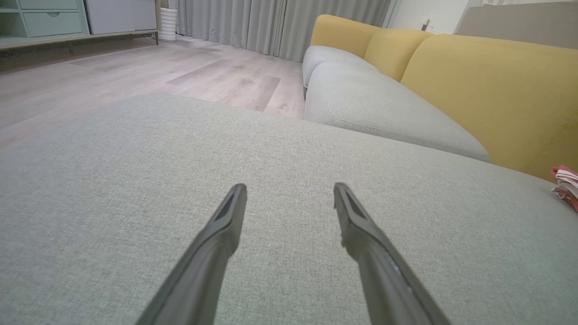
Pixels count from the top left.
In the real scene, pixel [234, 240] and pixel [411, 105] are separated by 868 millimeters, point to point.
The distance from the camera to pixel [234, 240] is 82 millimeters.
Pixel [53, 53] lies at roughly 1608 millimeters from the camera.
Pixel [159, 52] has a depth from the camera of 2228 millimeters.
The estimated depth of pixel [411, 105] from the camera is 772 millimeters.
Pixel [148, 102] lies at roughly 392 millimeters from the camera.
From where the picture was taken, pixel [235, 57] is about 2710 millimeters away.
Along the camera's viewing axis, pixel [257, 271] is 171 millimeters out.
